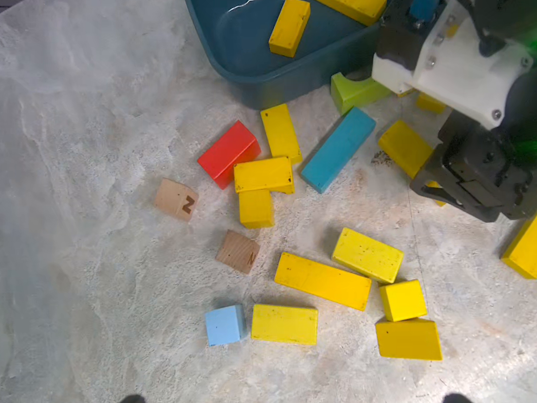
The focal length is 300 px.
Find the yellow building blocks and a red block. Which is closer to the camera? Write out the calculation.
Yellow building blocks: pixel (289, 27), depth ≈ 32.9 cm
Red block: pixel (230, 154), depth ≈ 29.8 cm
Comparison: 29.8 < 32.9
Closer to the camera: red block
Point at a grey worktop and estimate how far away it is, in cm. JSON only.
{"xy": [80, 241], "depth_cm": 32.6}
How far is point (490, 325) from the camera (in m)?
0.277
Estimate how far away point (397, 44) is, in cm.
19.1
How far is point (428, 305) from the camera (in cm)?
28.4
